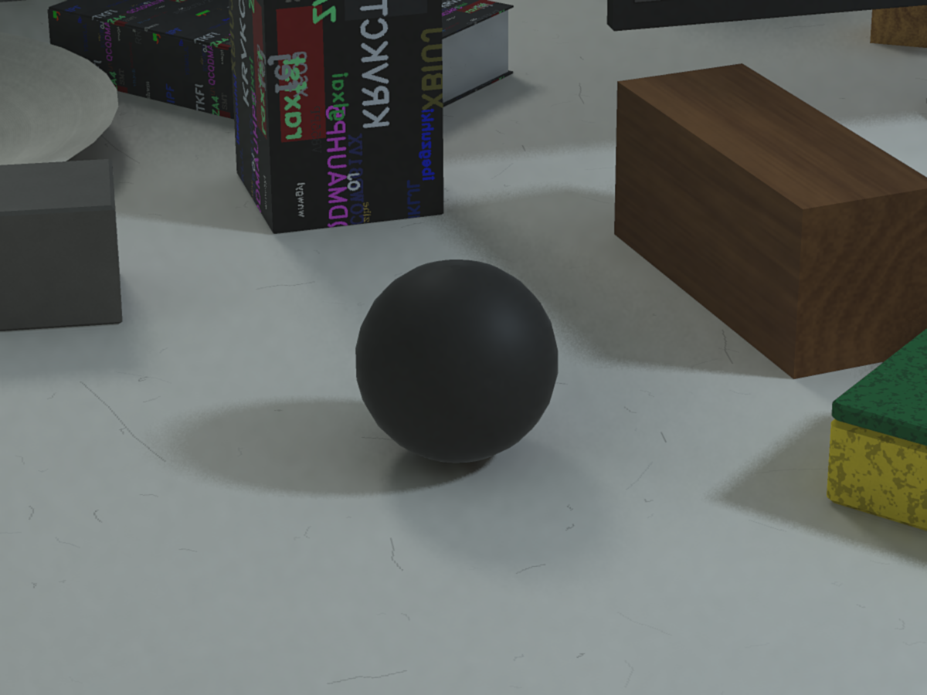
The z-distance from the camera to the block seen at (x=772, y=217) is 34.9 in.
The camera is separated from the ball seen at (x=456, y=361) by 31.3 in.
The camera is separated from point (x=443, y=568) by 30.4 in.
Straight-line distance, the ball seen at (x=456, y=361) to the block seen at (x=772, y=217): 5.9 in.
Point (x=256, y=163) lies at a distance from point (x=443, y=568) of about 12.0 in.
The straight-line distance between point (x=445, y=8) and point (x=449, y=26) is 1.1 in.
